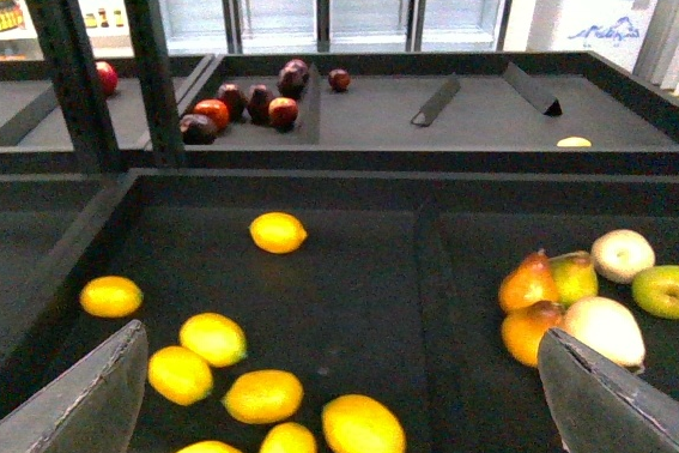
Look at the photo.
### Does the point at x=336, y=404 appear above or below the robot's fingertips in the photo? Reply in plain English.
In the photo, the point at x=336, y=404 is below the robot's fingertips.

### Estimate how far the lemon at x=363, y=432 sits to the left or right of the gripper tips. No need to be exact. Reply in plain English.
Looks like 0.05 m right.

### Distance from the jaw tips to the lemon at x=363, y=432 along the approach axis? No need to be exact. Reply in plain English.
Roughly 0.23 m ahead of the tips.

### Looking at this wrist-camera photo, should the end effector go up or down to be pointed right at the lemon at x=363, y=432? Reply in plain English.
Down, in the camera frame.

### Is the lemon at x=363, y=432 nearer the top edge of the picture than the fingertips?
No.

